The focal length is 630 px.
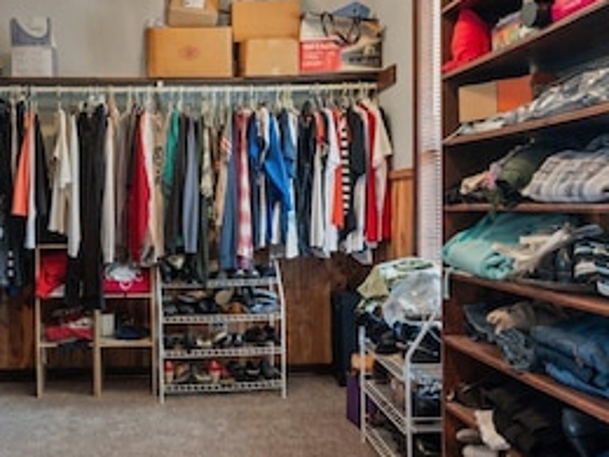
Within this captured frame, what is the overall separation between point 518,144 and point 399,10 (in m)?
1.66

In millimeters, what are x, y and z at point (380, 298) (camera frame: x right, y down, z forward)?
(294, 286, 2768)

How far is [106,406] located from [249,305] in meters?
0.94

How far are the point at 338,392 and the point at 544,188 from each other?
2.30m

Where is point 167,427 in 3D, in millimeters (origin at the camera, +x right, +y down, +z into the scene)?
(-662, 933, 2977)

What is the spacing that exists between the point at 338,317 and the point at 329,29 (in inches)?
65.8

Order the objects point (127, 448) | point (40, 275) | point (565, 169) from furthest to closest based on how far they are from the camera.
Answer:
1. point (40, 275)
2. point (127, 448)
3. point (565, 169)

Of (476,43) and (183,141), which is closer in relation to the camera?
(476,43)

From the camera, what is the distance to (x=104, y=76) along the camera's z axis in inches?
139

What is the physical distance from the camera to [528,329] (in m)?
1.86

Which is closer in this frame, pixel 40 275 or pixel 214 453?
pixel 214 453

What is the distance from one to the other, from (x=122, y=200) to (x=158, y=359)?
88 cm

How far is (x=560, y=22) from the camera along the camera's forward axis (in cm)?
156

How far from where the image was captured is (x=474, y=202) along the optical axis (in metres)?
2.07

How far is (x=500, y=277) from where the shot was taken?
5.88ft

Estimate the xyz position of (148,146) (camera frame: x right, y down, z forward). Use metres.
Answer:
(-0.85, -0.44, 3.29)

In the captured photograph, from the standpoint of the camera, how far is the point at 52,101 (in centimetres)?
353

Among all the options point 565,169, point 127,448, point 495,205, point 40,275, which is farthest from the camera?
point 40,275

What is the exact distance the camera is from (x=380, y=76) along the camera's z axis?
3648 millimetres

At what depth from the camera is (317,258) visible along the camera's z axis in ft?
13.1

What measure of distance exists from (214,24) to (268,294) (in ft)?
5.31

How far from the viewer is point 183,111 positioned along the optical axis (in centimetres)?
344
